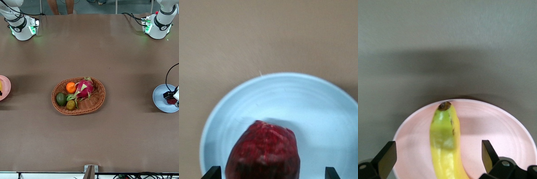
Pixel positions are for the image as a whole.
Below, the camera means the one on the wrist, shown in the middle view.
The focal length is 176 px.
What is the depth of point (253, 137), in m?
0.151
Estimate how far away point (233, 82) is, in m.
0.210
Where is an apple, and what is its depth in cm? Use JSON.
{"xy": [264, 169], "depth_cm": 13.4}
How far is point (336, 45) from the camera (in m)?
0.197
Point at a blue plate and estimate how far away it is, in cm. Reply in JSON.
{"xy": [342, 122], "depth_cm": 20.0}
